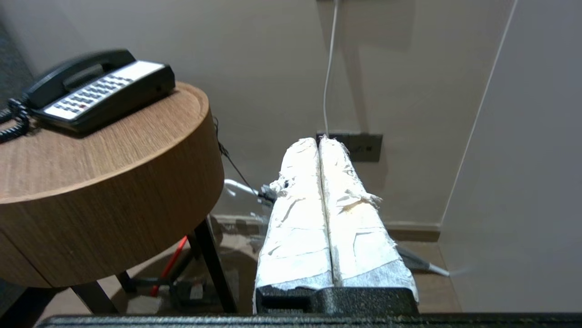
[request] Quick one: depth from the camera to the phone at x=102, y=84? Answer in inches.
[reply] Approx. 20.0 in
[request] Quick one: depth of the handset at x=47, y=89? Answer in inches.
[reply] Approx. 18.6 in
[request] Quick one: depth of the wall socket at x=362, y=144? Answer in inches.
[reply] Approx. 30.5 in
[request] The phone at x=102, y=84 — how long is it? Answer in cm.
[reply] Approx. 21.1 cm
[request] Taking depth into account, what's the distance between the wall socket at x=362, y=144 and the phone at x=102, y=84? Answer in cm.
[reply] Approx. 59.0 cm
